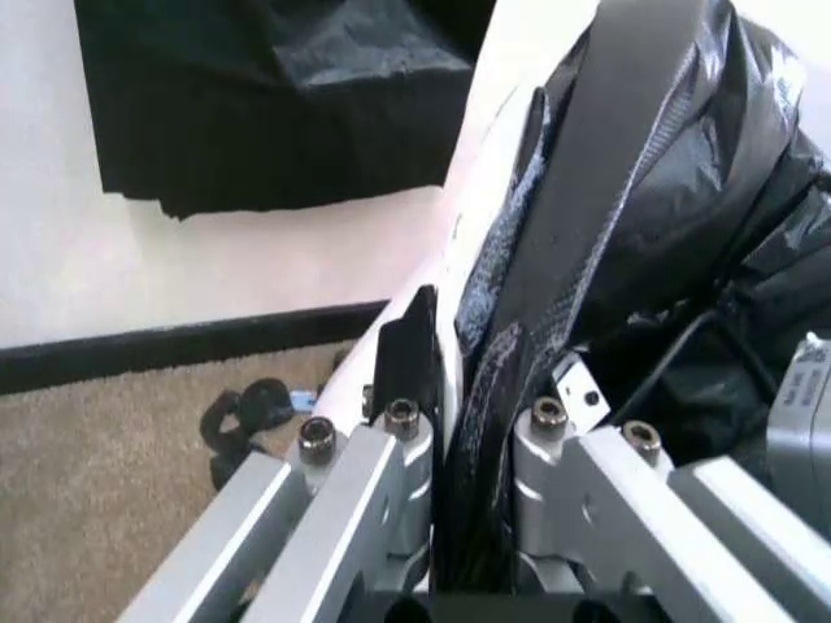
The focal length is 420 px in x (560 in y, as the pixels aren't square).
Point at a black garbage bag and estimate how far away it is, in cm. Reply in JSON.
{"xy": [247, 104], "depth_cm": 33.6}
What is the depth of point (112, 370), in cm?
50.2
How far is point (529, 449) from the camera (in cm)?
8.4
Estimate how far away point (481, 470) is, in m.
0.095
